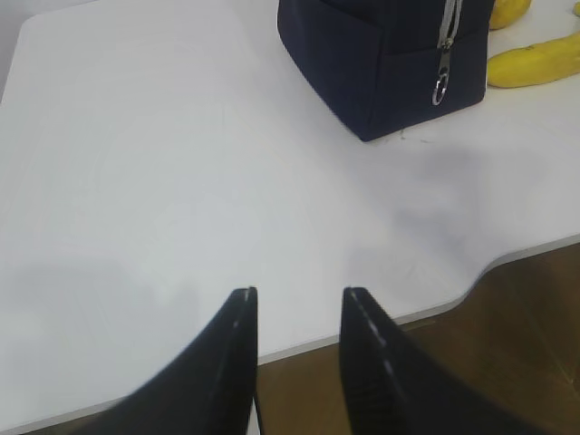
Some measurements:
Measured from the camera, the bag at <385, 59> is 0.352 metres away.
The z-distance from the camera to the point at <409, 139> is 0.427 metres.
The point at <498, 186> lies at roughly 0.384 metres from the camera.
